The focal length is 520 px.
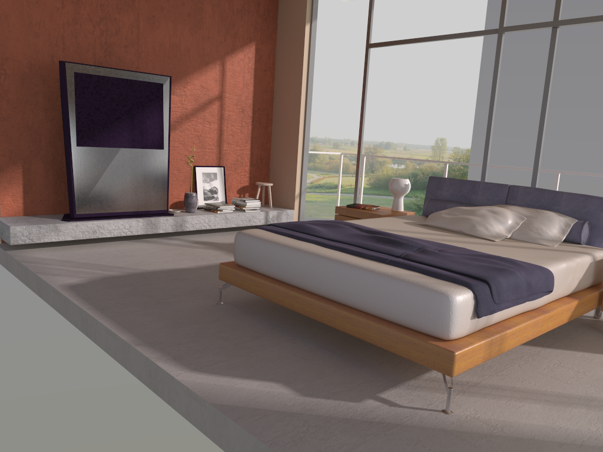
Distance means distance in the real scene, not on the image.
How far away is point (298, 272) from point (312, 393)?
86 centimetres

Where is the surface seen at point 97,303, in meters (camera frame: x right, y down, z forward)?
(-1.45, 0.55, 3.70)

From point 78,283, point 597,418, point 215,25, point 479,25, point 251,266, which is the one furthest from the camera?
point 479,25

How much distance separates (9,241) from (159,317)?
2.31 meters

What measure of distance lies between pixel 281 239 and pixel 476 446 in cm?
178

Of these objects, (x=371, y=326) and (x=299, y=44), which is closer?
(x=371, y=326)

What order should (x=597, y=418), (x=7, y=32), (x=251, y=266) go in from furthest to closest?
(x=7, y=32)
(x=251, y=266)
(x=597, y=418)

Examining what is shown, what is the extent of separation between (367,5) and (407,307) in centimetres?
2284

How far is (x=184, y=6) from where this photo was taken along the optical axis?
6277mm

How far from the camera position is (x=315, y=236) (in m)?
3.62

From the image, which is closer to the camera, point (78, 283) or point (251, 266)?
point (251, 266)

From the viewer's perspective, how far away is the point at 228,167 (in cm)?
709

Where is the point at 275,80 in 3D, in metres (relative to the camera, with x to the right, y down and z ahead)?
(-0.36, -2.05, 7.36)

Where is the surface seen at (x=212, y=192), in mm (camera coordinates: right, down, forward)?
(-1170, -447, 6891)

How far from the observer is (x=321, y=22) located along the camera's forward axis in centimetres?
2302

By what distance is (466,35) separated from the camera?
210 inches

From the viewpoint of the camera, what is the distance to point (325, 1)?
22.9 meters

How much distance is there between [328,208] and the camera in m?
24.4

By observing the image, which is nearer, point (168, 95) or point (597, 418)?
point (597, 418)

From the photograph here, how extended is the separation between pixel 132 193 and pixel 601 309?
4.56 meters

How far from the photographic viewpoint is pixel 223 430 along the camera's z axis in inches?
92.8

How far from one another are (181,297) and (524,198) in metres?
3.00

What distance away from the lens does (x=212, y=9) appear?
21.4ft
